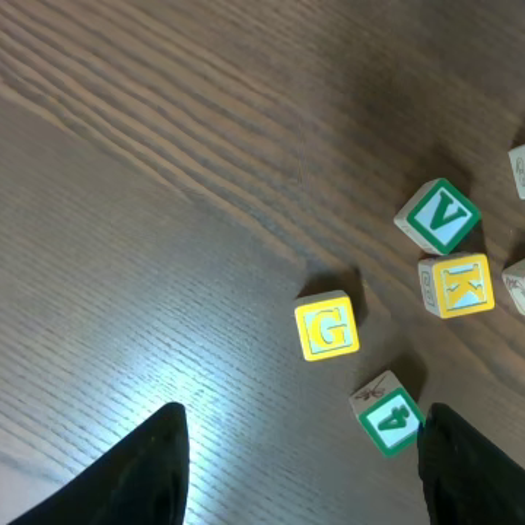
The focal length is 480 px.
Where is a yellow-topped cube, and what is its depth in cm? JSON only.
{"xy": [324, 318], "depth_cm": 25.1}
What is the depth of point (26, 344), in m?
0.278
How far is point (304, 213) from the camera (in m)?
0.277
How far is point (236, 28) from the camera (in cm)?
27.0
